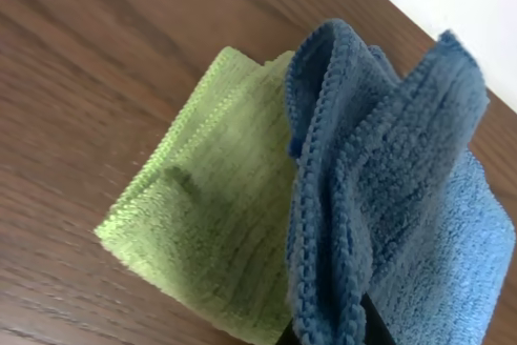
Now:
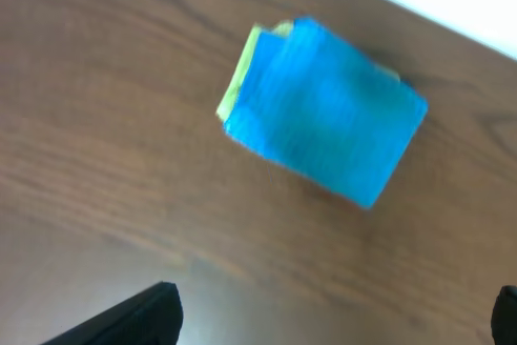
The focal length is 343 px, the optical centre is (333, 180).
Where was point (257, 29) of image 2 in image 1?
[237, 59]
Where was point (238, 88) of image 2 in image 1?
[167, 182]
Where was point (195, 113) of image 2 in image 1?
[58, 210]
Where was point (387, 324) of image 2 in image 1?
out of view
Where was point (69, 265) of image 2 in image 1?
out of view
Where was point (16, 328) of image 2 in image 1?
out of view
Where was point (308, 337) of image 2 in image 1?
out of view
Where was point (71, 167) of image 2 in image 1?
out of view
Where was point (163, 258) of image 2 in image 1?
out of view
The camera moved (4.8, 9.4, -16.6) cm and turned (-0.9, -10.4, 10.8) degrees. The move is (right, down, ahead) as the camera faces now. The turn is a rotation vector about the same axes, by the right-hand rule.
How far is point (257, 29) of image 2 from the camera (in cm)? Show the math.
Same point in image 1: (237, 59)
Lens distortion: small
Corrected for the turn = (237, 59) rotated by (0.9, 10.4, -10.8) degrees = (280, 72)
Shift in y = 72 − 29 = 43 px
Pixels from centre = 72 − 180 = -108 px
Depth = (focal length × move down − pixels from centre × move ahead) / shift = (343 × 9.4 − (-108) × (-16.6)) / 43 = (3224.2 − 1792.8) / 43 = 1431.4 / 43 = 33.3 cm
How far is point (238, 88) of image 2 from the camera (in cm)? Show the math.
Same point in image 1: (167, 182)
Lens distortion: small
Corrected for the turn = (167, 182) rotated by (0.9, 10.4, -10.8) degrees = (241, 200)
Shift in y = 200 − 88 = 112 px
Pixels from centre = 200 − 180 = 20 px
Depth = (focal length × move down − pixels from centre × move ahead) / shift = (343 × 9.4 − 20 × (-16.6)) / 112 = (3224.2 − (-332)) / 112 = 3556.2 / 112 = 31.8 cm
